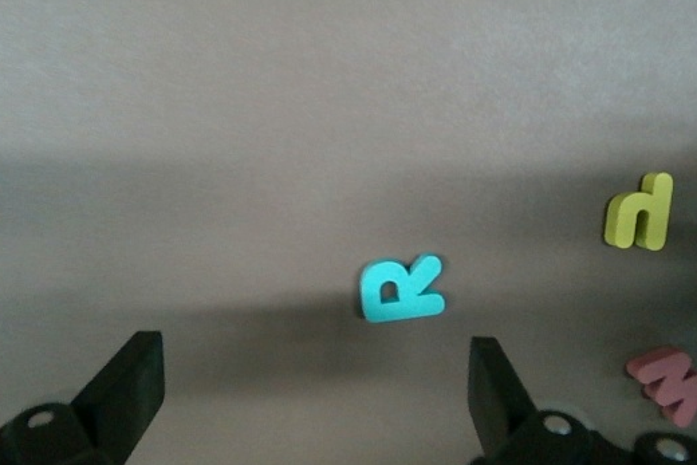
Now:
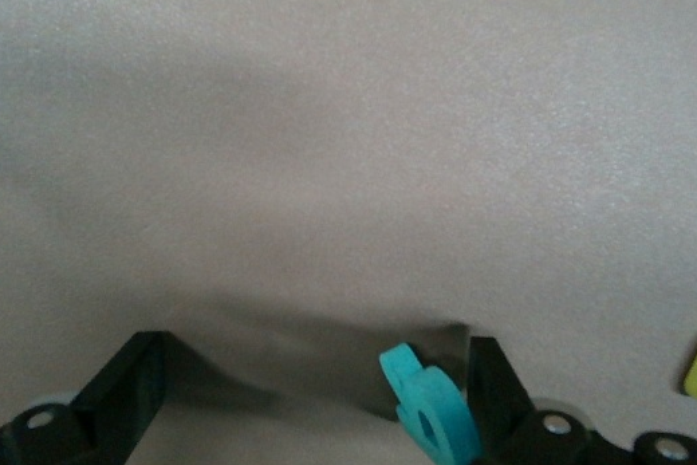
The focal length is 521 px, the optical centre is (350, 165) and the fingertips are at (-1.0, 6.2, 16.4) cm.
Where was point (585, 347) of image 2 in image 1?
[531, 237]
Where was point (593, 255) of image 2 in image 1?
[515, 176]
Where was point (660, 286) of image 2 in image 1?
[565, 180]
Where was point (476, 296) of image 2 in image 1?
[447, 228]
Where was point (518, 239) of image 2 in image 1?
[463, 180]
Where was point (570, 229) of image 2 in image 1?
[494, 164]
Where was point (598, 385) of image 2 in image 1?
[548, 258]
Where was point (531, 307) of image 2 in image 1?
[487, 222]
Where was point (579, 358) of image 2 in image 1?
[530, 245]
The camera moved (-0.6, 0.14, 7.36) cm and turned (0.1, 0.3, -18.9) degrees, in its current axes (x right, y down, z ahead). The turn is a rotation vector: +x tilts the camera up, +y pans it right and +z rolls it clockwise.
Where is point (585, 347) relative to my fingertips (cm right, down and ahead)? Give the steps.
In image 1: (531, 237)
Lens distortion: small
With the camera's turn undone = (531, 237) rotated by (-0.1, -0.3, 18.9) degrees = (495, 292)
Shift in x = 495 - 585 = -90 px
Pixels from centre = 495 - 350 = 145 px
Depth = (focal length * move right - pixels from centre * move ahead) / shift = (521 * (-0.6) - 145 * 7.36) / (-90) = (-312.6 - 1067.2) / (-90) = -1379.8 / (-90) = 15.3 cm
Right of the camera = (x - centre x) * depth / focal length = (585 - 350) * 15.3 / 521 = 6.9 cm
Down from the camera = (y - centre y) * depth / focal length = (347 - 165) * 15.3 / 521 = 5.3 cm
Offset = (right, down, depth) - fingertips = (6.9, 5.3, 15.3) - (-1.0, 6.2, 16.4) = (7.9, -0.9, -1.1) cm
Between the fingers? no
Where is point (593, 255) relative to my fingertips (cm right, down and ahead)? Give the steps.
In image 1: (515, 176)
Lens distortion: small
With the camera's turn undone = (515, 176) rotated by (-0.1, -0.3, 18.9) degrees = (499, 229)
Shift in x = 499 - 593 = -94 px
Pixels from centre = 499 - 350 = 149 px
Depth = (focal length * move right - pixels from centre * move ahead) / shift = (521 * (-0.6) - 149 * 7.36) / (-94) = (-312.6 - 1096.64) / (-94) = -1409.24 / (-94) = 15.0 cm
Right of the camera = (x - centre x) * depth / focal length = (593 - 350) * 15.0 / 521 = 7.0 cm
Down from the camera = (y - centre y) * depth / focal length = (255 - 165) * 15.0 / 521 = 2.6 cm
Offset = (right, down, depth) - fingertips = (7.0, 2.6, 15.0) - (-1.0, 6.2, 16.4) = (8.0, -3.6, -1.4) cm
Between the fingers? no
